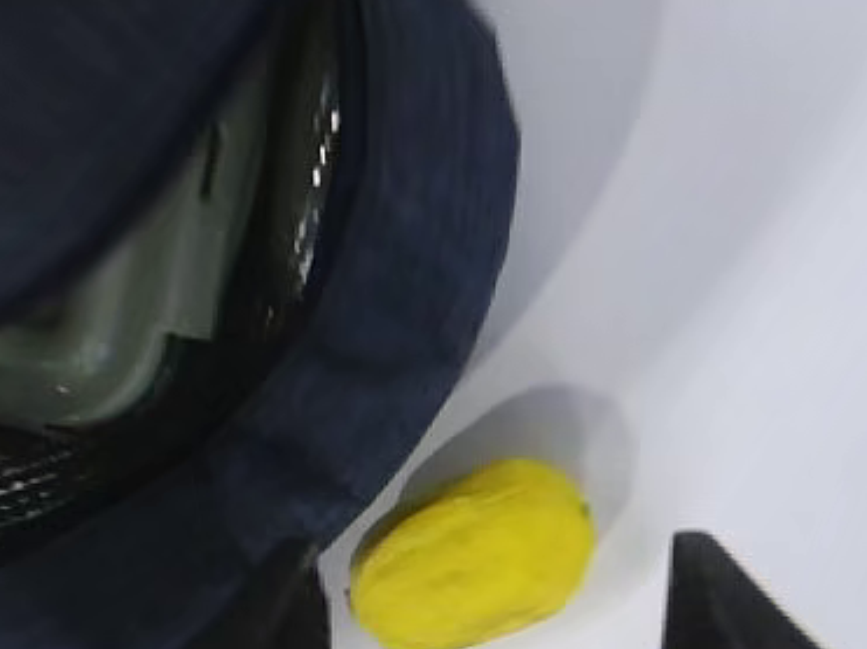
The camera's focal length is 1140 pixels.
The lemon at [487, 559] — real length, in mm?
70 mm

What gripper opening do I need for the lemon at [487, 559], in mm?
43 mm

